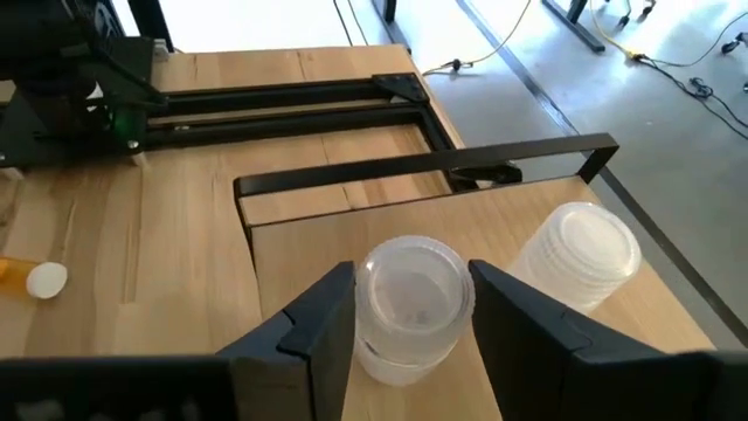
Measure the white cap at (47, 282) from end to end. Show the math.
Real size ≈ 2.7 cm
Edge pixels: (47, 262), (47, 297)
Size in pixels = 297 - 262 = 35 px
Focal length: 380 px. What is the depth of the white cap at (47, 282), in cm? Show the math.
Depth = focal length × real size / size in pixels = 380 × 2.7 / 35 = 29.3 cm
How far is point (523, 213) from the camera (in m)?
0.216
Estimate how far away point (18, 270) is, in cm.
29.1
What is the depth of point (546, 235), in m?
0.129
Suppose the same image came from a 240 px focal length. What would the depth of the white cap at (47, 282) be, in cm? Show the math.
Depth = focal length × real size / size in pixels = 240 × 2.7 / 35 = 18.5 cm
